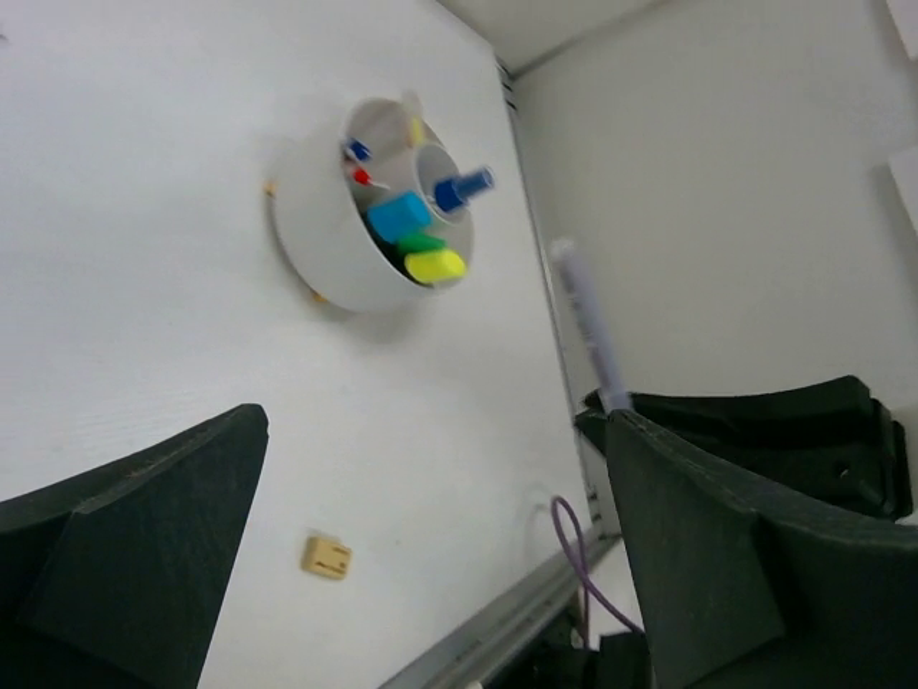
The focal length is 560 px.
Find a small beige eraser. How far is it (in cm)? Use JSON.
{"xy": [326, 559], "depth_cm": 38.3}
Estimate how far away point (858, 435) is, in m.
0.232
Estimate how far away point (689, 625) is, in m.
0.097
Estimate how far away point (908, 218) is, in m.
0.644
